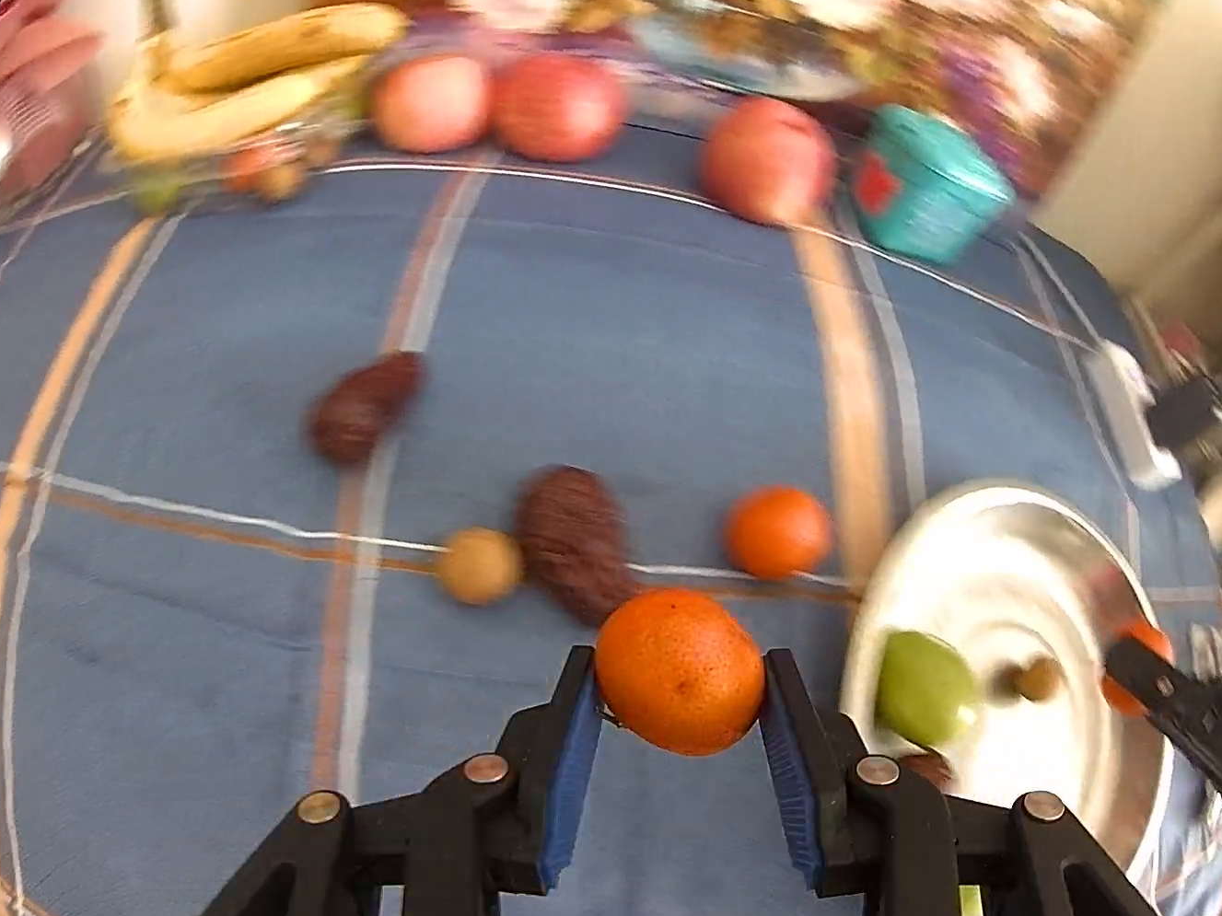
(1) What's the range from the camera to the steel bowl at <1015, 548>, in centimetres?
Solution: 24.9 centimetres.
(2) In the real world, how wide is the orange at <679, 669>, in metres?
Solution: 0.034 metres.
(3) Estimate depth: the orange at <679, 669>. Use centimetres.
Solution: 9.7 centimetres.
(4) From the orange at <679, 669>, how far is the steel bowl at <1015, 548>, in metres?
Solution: 0.231 metres.
